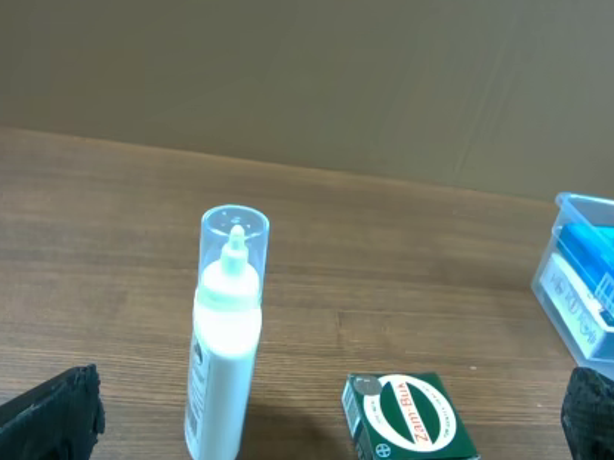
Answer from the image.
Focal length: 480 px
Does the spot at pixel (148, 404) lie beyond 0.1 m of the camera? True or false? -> True.
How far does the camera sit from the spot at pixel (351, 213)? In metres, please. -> 0.536 m.
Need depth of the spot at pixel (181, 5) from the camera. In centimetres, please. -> 51.7 cm.
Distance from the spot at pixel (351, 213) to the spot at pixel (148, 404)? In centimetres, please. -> 30.9 cm.
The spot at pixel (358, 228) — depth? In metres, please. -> 0.513 m.
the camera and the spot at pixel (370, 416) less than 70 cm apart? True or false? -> True.
